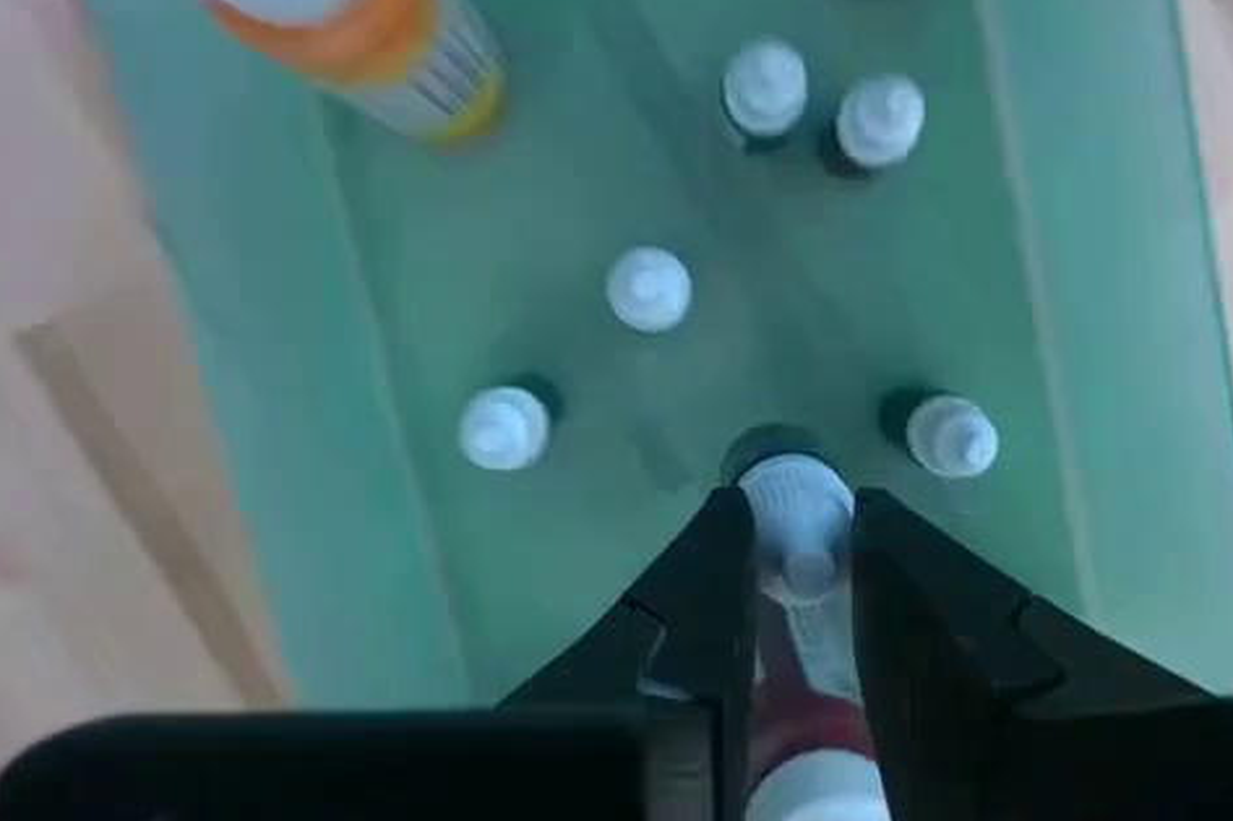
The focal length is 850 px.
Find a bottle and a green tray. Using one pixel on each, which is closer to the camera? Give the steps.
Bottle: pixel (877, 126), depth ~ 17.4 cm
Green tray: pixel (997, 277), depth ~ 22.1 cm
Comparison: 17.4 < 22.1
Answer: bottle
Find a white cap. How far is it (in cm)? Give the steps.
Pixel: (650, 288)
Edges: (647, 248), (647, 332)
Span in the image = 332 - 248 = 84 px
True span ~ 1.8 cm
Distance from the camera = focal length * true span / span in the image = 850 * 1.8 / 84 = 18.2 cm
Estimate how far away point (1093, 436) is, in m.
0.23
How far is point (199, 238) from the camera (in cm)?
20.9
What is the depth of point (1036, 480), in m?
0.23
